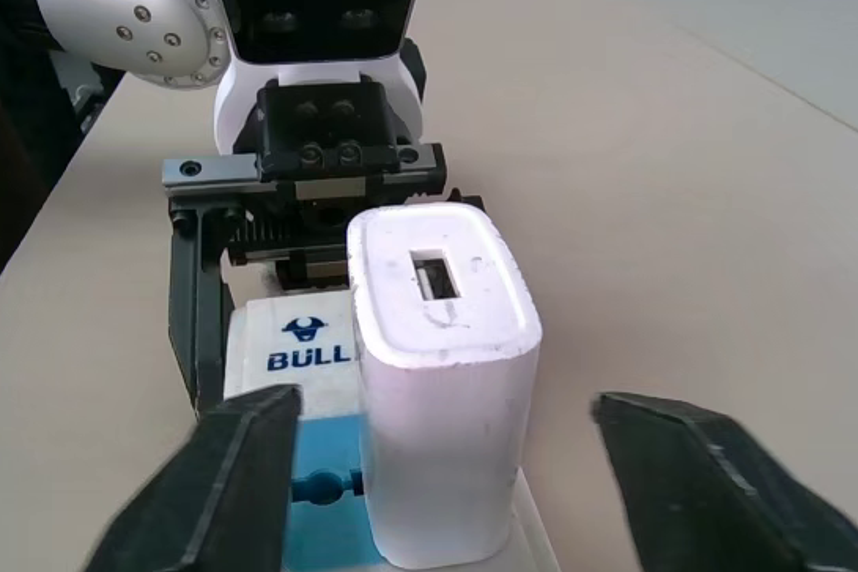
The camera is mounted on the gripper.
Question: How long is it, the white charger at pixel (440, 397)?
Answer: 6.8 cm.

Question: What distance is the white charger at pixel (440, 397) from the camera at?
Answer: 9.4 cm.

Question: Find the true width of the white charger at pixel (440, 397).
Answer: 2.7 cm.

